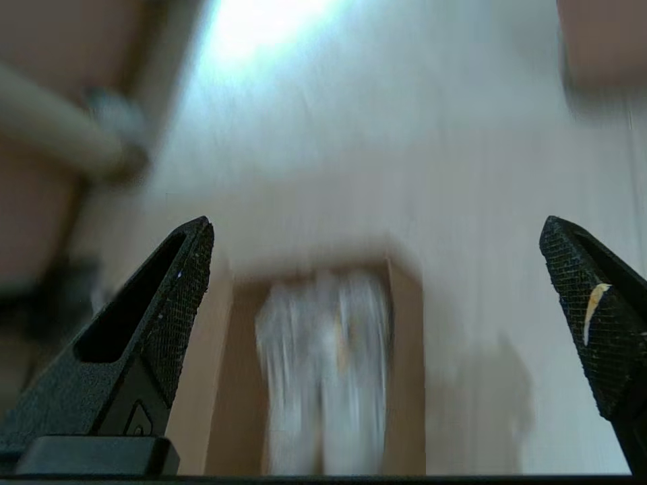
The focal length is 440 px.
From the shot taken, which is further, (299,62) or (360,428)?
(299,62)

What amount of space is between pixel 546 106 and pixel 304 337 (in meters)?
0.54

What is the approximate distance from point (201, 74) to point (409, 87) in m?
0.81

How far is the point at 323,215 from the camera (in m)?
0.89

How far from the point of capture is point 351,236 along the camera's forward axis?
828 mm

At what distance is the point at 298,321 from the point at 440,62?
59.5 cm

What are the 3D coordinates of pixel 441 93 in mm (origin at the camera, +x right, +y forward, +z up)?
(229, 832, 288)

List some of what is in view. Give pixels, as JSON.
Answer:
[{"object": "shoes", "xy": [326, 364]}]

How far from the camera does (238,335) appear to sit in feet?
2.52

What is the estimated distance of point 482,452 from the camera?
22.48 inches

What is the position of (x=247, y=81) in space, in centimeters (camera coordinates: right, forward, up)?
(-21.5, 124.4, 45.9)

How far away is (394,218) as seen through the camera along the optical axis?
787mm

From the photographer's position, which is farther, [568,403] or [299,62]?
[299,62]

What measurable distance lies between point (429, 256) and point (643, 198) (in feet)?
1.02

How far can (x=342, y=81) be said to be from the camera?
1.01 m

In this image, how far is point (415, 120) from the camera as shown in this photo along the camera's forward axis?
842mm

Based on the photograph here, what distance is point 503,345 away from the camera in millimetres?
603

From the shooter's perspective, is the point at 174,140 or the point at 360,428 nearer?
the point at 360,428
